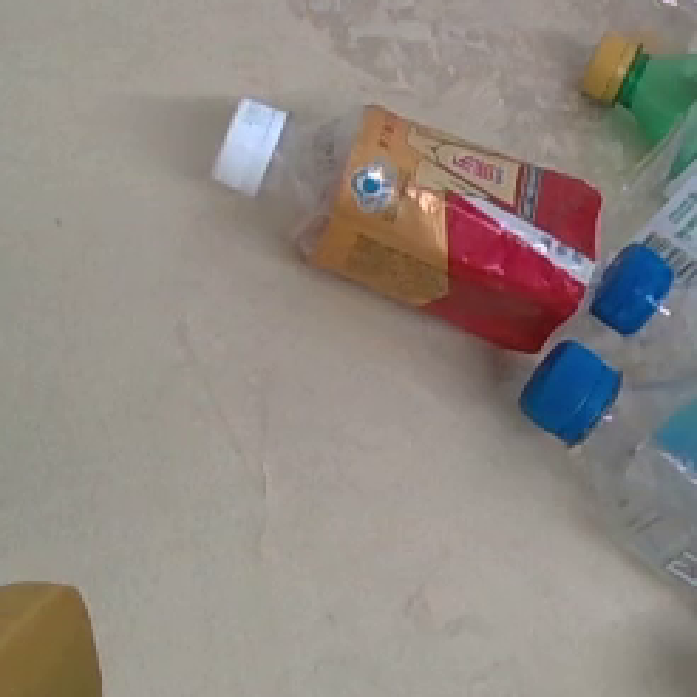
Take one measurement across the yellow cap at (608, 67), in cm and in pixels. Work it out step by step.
True size ≈ 3.0 cm
Edge pixels: (592, 98), (624, 38)
Apparent size = √((624 − 592)² + (98 − 38)²) = 68 px
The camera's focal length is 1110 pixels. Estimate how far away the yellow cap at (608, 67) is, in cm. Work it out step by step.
Depth = focal length × true size / apparent size = 1110 × 3.0 / 68 = 49.0 cm
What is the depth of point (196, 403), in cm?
34.3
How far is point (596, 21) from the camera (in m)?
0.551
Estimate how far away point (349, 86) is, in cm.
45.1
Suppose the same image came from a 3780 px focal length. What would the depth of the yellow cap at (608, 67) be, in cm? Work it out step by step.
Depth = focal length × true size / apparent size = 3780 × 3.0 / 68 = 166.8 cm
